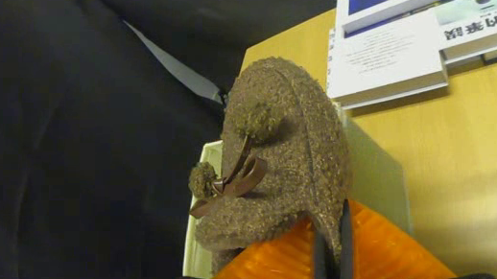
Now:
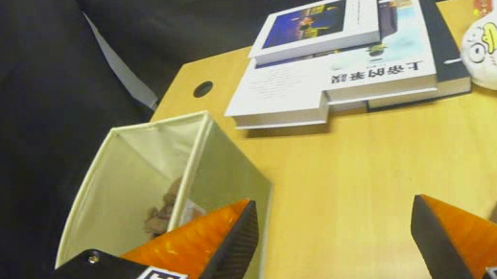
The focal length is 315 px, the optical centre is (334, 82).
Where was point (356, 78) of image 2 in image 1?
[473, 30]
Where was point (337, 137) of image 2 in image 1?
[459, 99]
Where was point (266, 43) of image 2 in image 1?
[351, 8]
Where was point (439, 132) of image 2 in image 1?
out of view
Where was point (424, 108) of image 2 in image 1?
out of view
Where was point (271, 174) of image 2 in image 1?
[397, 153]
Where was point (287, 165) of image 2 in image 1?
[411, 140]
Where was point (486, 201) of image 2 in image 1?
out of view
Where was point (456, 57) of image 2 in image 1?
out of view
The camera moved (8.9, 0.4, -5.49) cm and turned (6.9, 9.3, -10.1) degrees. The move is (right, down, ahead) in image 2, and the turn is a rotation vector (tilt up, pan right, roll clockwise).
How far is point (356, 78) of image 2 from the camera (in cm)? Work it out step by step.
In image 1: (473, 30)
Lens distortion: too large to triangulate
Depth by eye ≈ 44.3 cm
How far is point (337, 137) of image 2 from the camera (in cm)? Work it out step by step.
In image 1: (459, 99)
Lens distortion: too large to triangulate
Depth by eye ≈ 45.4 cm
